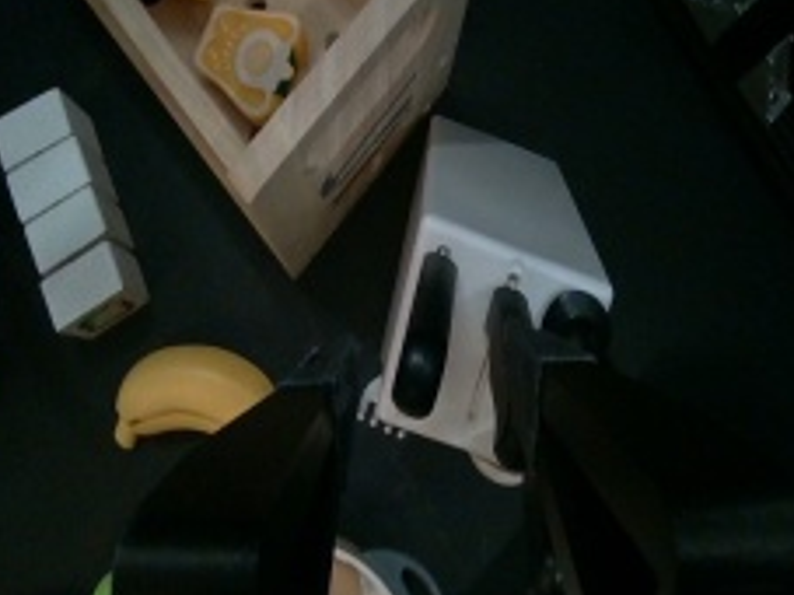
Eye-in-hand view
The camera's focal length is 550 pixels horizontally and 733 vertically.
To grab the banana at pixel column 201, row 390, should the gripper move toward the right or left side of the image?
left
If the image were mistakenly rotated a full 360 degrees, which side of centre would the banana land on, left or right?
left
